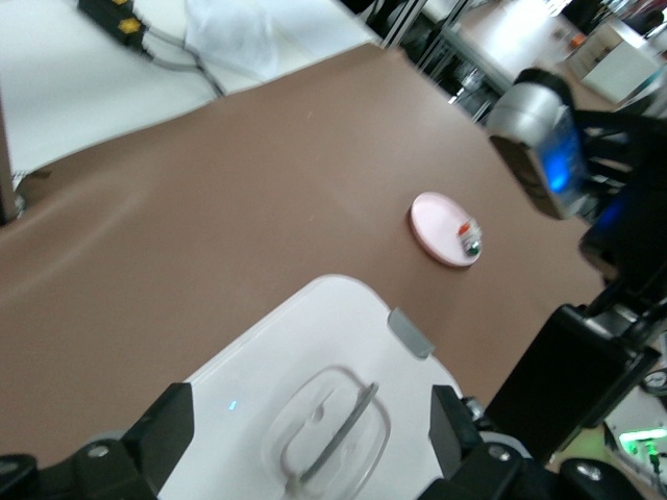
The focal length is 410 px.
Of point (189, 454) and point (126, 426), the one nearer the lens is point (189, 454).
From the camera, point (546, 271) is more distant than point (455, 272) by 7 inches.
The depth of point (25, 419) is 15 inches.
